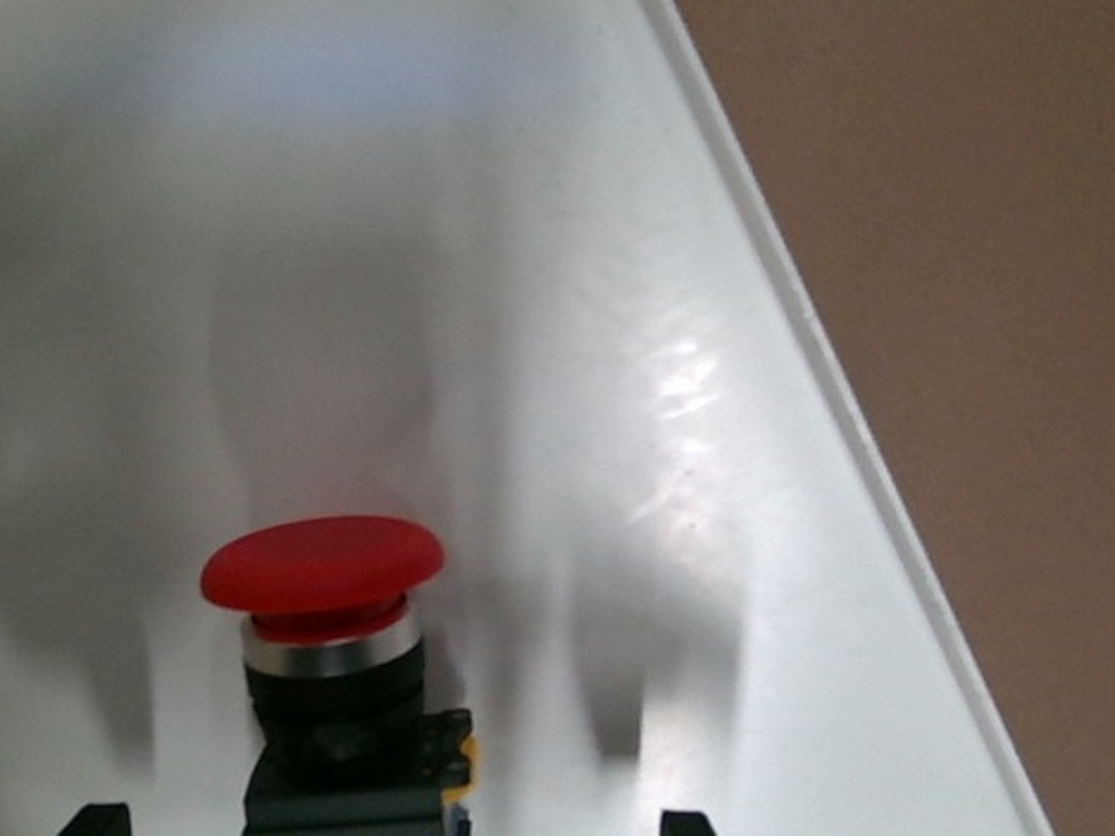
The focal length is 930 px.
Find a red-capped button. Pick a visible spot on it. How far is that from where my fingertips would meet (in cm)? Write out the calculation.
Where the fingertips would meet: at (404, 834), depth ≈ 16.4 cm
Red-capped button: at (341, 565), depth ≈ 14.3 cm
Ahead = object depth - fingertip depth = 14.3 - 16.4 = -2.1 cm
Right of the fingertips ≈ -0.8 cm
Down from the fingertips ≈ -4.9 cm
Distance = √(ahead² + right² + down²) = √((-2.1)² + (-0.8)² + (-4.9)²) = 5.4 cm
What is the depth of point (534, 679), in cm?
17.3
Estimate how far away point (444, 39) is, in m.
0.153
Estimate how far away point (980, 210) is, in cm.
27.9
